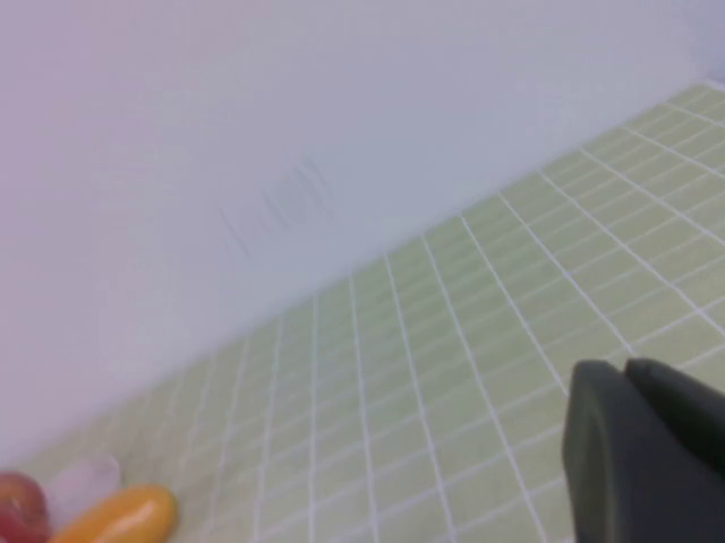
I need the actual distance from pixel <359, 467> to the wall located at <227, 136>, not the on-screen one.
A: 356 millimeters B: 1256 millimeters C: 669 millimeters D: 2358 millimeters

A

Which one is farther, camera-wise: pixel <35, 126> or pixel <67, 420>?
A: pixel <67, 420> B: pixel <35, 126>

A

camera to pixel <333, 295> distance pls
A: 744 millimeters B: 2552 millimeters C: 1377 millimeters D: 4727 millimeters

A

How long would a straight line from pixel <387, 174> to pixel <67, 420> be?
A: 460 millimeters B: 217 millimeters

A

